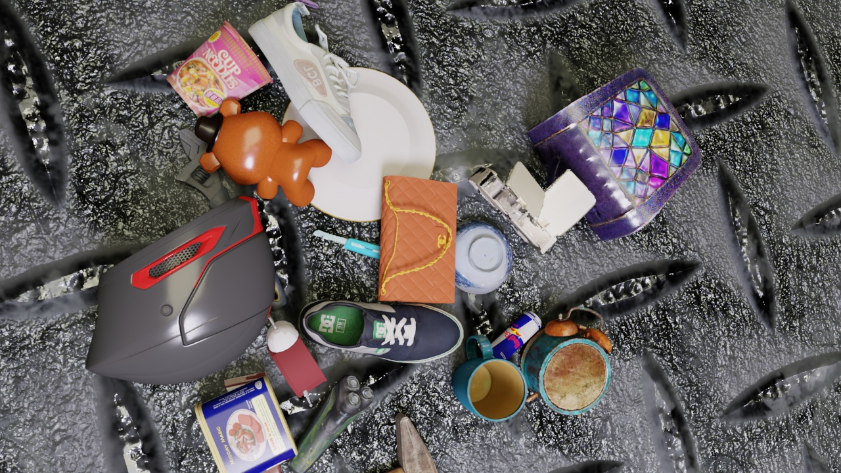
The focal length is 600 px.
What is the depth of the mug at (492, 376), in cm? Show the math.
Edges: (465, 344), (525, 401)
Actual size across the view ≈ 11.6 cm
Size in the image = √((525 - 465)² + (401 - 344)²) = 83 px
Depth = focal length · actual size / size in the image = 600 · 11.6 / 83 = 83.9 cm
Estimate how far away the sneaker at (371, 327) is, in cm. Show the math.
Edges: (299, 328), (463, 336)
Actual size across the view ≈ 22.5 cm
Size in the image = √((463 - 299)² + (336 - 328)²) = 164 px
Depth = focal length · actual size / size in the image = 600 · 22.5 / 164 = 82.3 cm
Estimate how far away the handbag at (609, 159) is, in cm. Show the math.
Edges: (572, 102), (651, 220)
Actual size across the view ≈ 21.5 cm
Size in the image = √((651 - 572)² + (220 - 102)²) = 142 px
Depth = focal length · actual size / size in the image = 600 · 21.5 / 142 = 90.8 cm
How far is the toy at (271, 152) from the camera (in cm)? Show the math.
Edges: (194, 132), (312, 184)
Actual size across the view ≈ 17.1 cm
Size in the image = √((312 - 194)² + (184 - 132)²) = 129 px
Depth = focal length · actual size / size in the image = 600 · 17.1 / 129 = 79.5 cm
